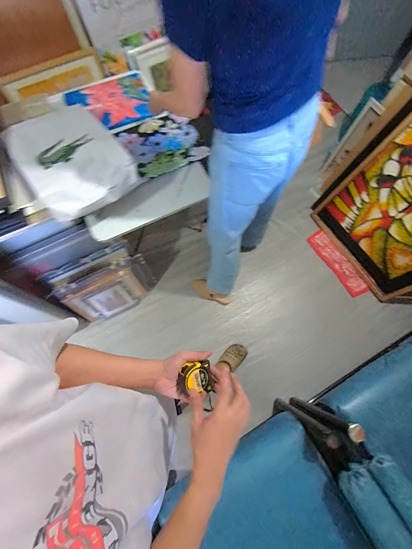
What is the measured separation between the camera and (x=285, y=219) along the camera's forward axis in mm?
1530

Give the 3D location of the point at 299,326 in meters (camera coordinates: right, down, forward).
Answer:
(0.557, 0.309, 1.408)

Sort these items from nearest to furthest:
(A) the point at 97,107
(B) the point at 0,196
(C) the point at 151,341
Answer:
1. (B) the point at 0,196
2. (A) the point at 97,107
3. (C) the point at 151,341

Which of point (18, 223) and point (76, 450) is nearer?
point (76, 450)

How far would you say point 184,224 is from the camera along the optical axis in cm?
154.0

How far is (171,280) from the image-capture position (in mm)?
1478

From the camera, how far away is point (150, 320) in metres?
1.409

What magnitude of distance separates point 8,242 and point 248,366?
125.8cm

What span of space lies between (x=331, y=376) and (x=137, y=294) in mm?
1174

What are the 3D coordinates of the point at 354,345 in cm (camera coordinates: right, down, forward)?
(83.5, 40.1, 133.7)

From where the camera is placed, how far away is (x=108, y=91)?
1052 millimetres

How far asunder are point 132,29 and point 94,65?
0.340 m

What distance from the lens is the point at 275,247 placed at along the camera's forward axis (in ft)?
4.994

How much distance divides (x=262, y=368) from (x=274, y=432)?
38.4cm

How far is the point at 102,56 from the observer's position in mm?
1512

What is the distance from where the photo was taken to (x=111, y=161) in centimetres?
79.0

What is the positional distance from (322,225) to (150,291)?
119.4cm

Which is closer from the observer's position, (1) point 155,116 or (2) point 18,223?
(2) point 18,223

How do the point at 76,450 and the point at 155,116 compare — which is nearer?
the point at 76,450

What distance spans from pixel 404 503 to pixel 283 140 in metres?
1.101

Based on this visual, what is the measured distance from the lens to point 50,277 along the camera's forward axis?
1.124m

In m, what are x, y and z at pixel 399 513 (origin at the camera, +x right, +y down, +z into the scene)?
(0.562, 0.694, 0.688)

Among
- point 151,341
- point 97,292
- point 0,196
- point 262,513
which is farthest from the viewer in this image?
point 151,341
